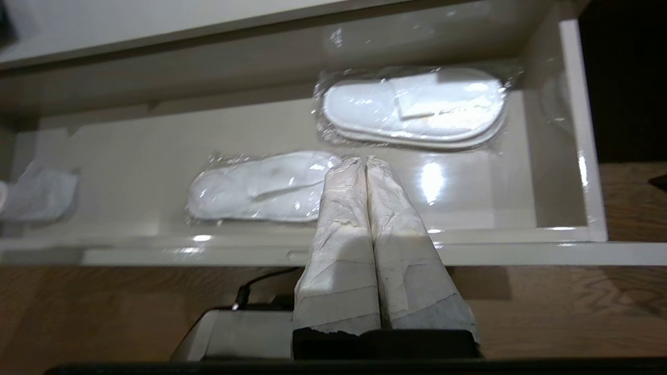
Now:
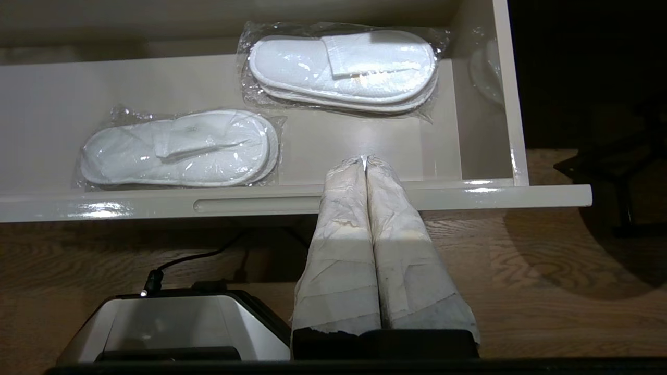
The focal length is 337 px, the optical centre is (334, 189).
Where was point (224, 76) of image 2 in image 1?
[302, 119]
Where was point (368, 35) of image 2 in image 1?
[434, 76]
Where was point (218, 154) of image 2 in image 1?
[299, 193]
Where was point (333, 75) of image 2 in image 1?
[401, 116]
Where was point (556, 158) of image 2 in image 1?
[651, 172]
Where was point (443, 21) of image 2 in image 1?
[512, 52]
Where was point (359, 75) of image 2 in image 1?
[427, 115]
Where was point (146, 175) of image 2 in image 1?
[239, 212]
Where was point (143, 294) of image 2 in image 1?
[234, 307]
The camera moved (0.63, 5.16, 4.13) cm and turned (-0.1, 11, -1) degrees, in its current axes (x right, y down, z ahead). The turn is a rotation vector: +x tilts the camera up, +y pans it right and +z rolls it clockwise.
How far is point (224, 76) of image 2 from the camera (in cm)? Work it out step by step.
Match in image 1: (302, 119)
Lens distortion: small
Corrected for the turn = (302, 119) rotated by (0.1, -11, 1) degrees = (236, 115)
Disparity in y = 115 − 76 = 39 px
Pixels from centre = 115 − 189 = -74 px
Depth = (focal length × move down − pixels from centre × move ahead) ÷ disparity = (337 × 5.16 − (-74) × 4.13) ÷ 39 = (1738.92 − (-305.62)) ÷ 39 = 2044.54 ÷ 39 = 52.4 cm
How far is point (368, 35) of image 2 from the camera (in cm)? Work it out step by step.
Match in image 1: (434, 76)
Lens distortion: small
Corrected for the turn = (434, 76) rotated by (0.1, -11, 1) degrees = (369, 81)
Disparity in y = 81 − 35 = 46 px
Pixels from centre = 81 − 189 = -108 px
Depth = (focal length × move down − pixels from centre × move ahead) ÷ disparity = (337 × 5.16 − (-108) × 4.13) ÷ 46 = (1738.92 − (-446.04)) ÷ 46 = 2184.96 ÷ 46 = 47.5 cm
